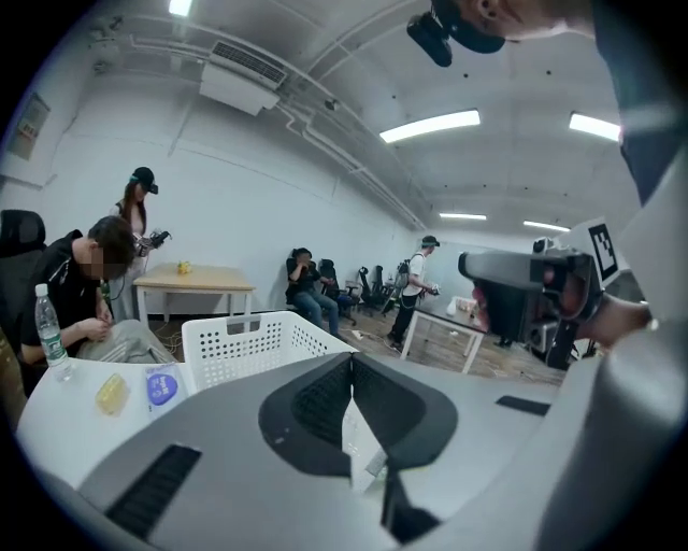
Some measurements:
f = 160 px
the point at <327, 195> farther than the basket at <253, 340> by: 2.5 m
closer to camera (the point at <219, 365> vs the point at <337, 123>): The point at <219, 365>
true distance the point at <327, 195> to the basket at <253, 340>: 3.0 m
camera-to-point at <261, 308> distance: 2.3 m
the point at <242, 336> depth value: 0.3 m
the point at <486, 352> range from camera: 2.3 m
the point at <461, 229> depth value: 4.6 m
